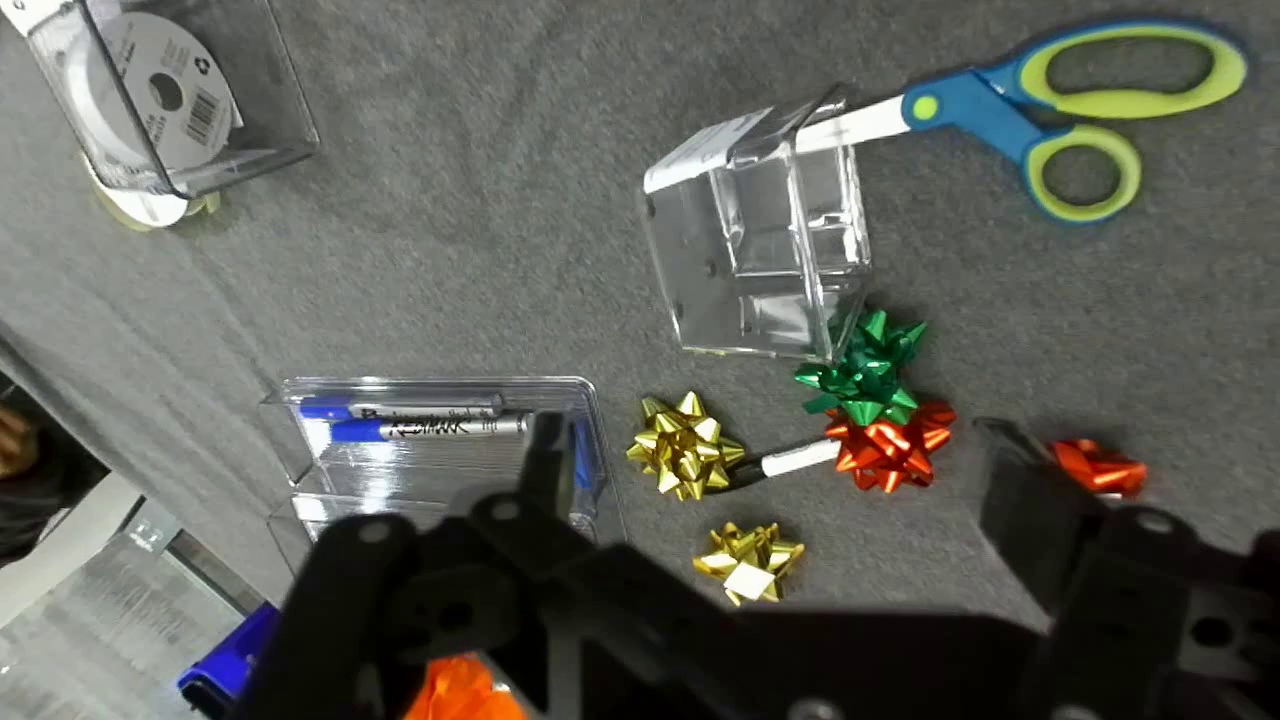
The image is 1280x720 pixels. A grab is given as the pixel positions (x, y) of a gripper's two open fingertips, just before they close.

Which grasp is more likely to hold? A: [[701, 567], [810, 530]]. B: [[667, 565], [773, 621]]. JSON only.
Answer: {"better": "A", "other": "misses"}

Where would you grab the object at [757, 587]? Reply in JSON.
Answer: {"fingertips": [[687, 531], [811, 572]]}

